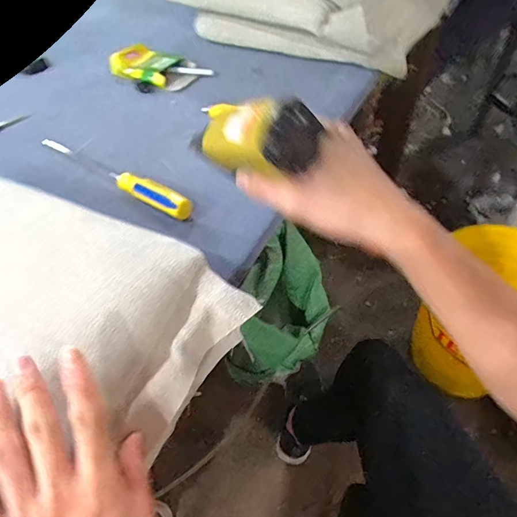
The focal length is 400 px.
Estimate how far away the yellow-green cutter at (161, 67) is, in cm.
72.6
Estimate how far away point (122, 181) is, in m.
0.519
